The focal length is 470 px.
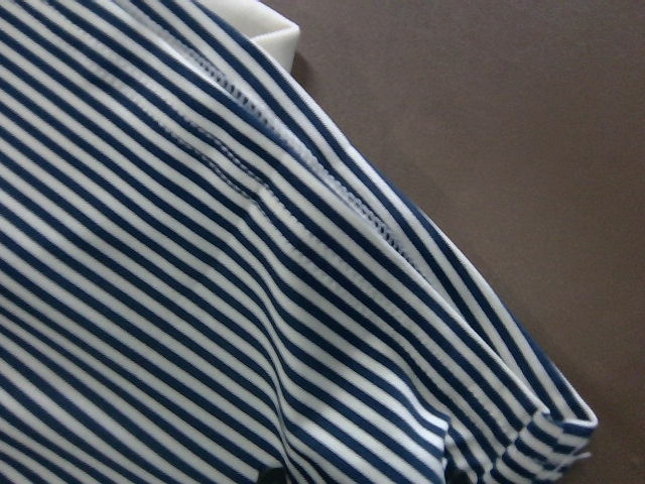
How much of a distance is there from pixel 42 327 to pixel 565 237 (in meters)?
0.17

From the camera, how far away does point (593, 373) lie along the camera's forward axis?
147 millimetres

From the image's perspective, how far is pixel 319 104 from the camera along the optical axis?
153mm

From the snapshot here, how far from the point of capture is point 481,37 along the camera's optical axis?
0.15 meters

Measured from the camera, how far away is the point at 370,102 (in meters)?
0.15

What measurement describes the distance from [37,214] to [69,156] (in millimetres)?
20

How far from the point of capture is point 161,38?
14.5 centimetres

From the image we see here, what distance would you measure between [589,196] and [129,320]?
0.15 m

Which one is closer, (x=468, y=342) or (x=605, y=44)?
(x=468, y=342)

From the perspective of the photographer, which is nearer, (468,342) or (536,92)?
(468,342)

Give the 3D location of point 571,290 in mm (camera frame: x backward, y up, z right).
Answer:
(-148, -16, 79)

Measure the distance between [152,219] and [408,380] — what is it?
0.09 meters

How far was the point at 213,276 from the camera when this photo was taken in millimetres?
143

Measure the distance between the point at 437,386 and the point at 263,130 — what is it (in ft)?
0.30

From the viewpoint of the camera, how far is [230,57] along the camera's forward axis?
5.69 inches

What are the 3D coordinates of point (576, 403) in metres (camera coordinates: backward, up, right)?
(-0.131, -0.046, 0.072)

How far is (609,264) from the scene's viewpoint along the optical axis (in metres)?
0.15

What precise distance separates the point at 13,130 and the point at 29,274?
4.6 cm

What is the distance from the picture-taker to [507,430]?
131mm

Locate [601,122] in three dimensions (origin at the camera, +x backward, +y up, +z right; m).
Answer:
(-0.152, 0.039, 0.091)
